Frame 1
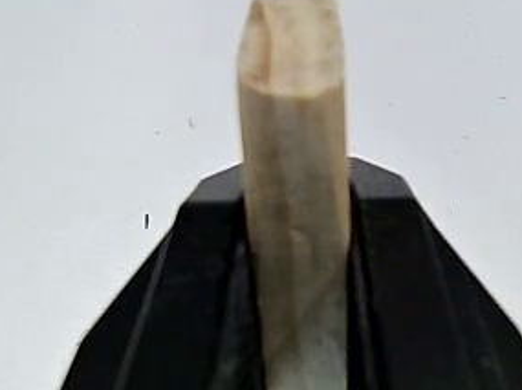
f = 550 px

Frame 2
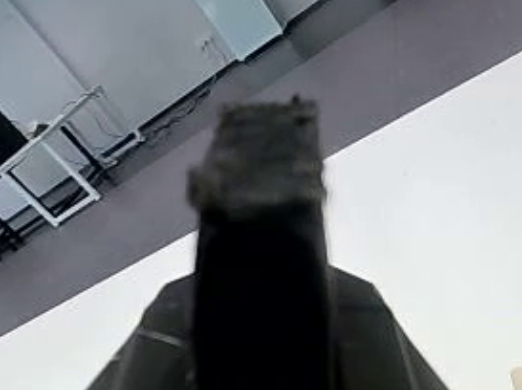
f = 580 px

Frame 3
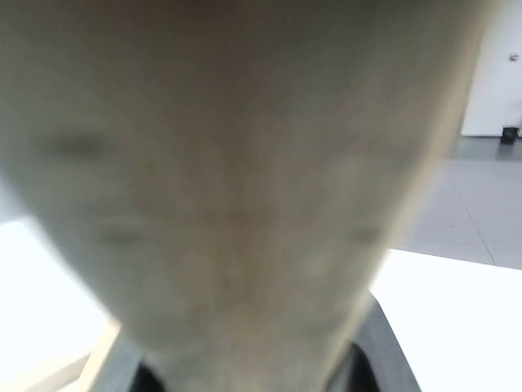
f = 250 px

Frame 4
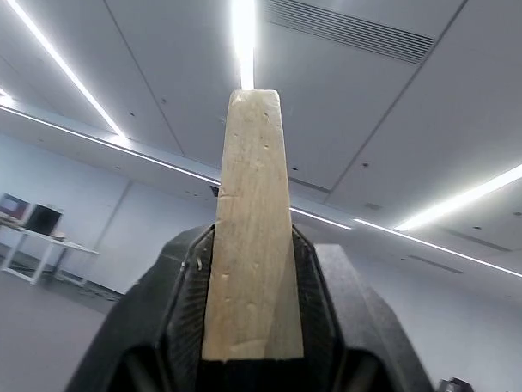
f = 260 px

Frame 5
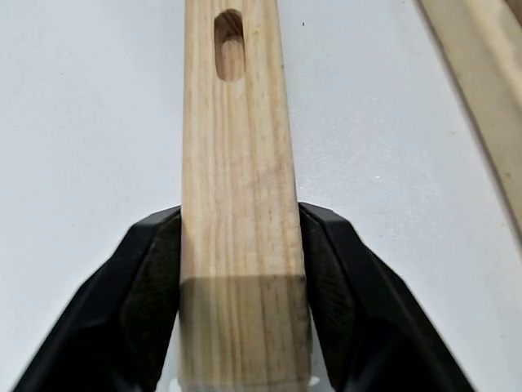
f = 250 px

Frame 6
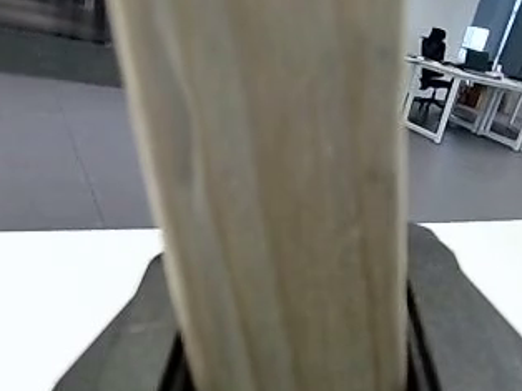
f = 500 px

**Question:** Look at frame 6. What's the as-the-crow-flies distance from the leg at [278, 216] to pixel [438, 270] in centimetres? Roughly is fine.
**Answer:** 3 cm

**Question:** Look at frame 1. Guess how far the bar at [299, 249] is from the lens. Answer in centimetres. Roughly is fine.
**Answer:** 7 cm

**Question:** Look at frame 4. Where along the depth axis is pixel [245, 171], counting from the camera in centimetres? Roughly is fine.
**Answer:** 11 cm

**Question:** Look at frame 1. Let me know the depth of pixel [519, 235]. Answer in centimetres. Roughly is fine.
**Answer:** 23 cm

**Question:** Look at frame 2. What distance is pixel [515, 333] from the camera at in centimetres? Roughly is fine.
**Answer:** 22 cm

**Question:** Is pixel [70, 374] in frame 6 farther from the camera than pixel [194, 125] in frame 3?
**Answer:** yep

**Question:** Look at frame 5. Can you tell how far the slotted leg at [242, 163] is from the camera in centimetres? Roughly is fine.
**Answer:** 9 cm

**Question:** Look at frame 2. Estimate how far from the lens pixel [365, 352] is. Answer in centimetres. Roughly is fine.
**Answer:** 7 cm

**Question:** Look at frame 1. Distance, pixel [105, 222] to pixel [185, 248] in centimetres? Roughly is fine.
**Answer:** 15 cm

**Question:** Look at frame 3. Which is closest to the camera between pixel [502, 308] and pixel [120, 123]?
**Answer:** pixel [120, 123]

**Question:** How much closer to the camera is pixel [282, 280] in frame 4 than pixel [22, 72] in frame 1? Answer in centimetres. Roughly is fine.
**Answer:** 15 cm

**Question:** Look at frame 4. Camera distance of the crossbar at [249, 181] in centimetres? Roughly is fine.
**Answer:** 11 cm

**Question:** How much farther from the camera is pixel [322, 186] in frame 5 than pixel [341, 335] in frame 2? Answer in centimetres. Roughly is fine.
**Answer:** 4 cm

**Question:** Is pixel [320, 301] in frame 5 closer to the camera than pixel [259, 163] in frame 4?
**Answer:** yep

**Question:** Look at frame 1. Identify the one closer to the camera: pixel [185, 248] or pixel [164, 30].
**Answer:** pixel [185, 248]

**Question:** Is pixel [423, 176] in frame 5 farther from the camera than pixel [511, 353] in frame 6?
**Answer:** yep

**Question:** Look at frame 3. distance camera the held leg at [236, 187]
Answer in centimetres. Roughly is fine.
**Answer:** 4 cm

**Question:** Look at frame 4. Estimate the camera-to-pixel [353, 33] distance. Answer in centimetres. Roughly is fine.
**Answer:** 152 cm

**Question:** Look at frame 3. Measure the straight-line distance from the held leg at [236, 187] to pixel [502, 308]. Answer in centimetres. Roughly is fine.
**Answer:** 37 cm

